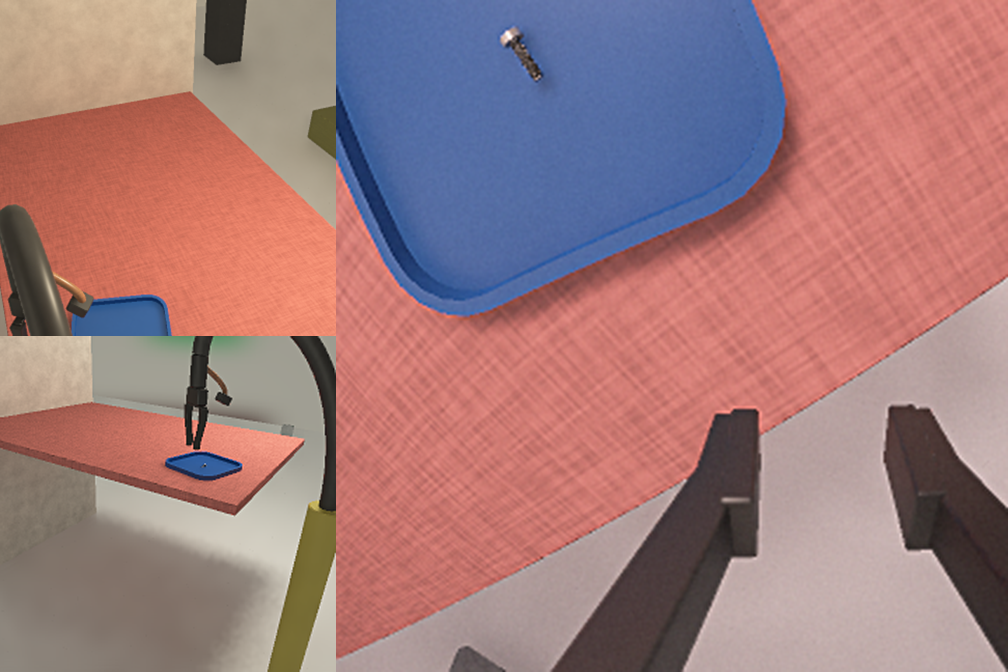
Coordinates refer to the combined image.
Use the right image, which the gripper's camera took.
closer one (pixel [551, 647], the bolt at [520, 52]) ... the bolt at [520, 52]
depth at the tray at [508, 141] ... 0.216 metres
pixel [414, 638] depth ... 1.894 metres
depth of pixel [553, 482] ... 0.300 metres
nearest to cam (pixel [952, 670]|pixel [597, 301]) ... pixel [597, 301]
